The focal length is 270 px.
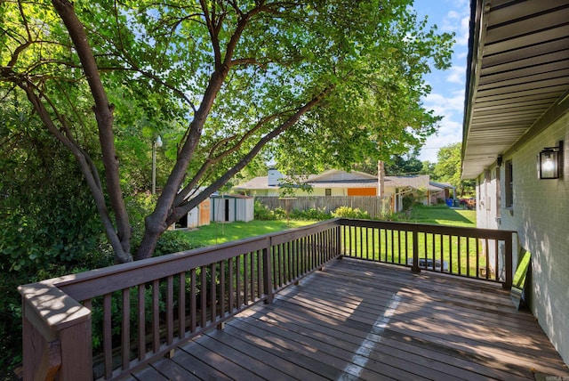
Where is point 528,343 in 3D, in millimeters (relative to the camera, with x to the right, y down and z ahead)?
(2316, 1447, 2543)

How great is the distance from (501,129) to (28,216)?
19.4ft

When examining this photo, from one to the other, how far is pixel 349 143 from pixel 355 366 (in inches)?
153

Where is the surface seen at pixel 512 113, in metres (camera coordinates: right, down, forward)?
(2.43, -0.82, 2.85)

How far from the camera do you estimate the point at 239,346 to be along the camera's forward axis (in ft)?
8.21

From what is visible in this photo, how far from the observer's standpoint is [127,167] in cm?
478

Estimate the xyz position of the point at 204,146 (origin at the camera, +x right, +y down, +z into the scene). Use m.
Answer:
(-1.70, -0.94, 5.74)

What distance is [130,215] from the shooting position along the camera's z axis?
14.3ft

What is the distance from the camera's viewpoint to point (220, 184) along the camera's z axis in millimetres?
4254

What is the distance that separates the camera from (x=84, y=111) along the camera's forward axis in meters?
4.23

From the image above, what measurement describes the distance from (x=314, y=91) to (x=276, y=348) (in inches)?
156

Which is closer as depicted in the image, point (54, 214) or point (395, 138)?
point (54, 214)

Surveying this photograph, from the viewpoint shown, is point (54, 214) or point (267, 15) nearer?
point (54, 214)

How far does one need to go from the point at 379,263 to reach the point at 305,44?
4.15 m

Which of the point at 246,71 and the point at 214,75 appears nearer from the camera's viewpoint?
the point at 214,75

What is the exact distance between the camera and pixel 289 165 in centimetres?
645

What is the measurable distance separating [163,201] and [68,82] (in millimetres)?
2117

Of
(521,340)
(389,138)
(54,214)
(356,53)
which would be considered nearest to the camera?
(521,340)

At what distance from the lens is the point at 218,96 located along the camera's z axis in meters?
5.53

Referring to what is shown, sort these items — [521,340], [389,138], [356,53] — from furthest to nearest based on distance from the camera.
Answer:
1. [389,138]
2. [356,53]
3. [521,340]

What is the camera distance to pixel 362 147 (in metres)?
5.13

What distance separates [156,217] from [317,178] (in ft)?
61.9

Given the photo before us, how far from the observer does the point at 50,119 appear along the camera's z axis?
3.08 meters
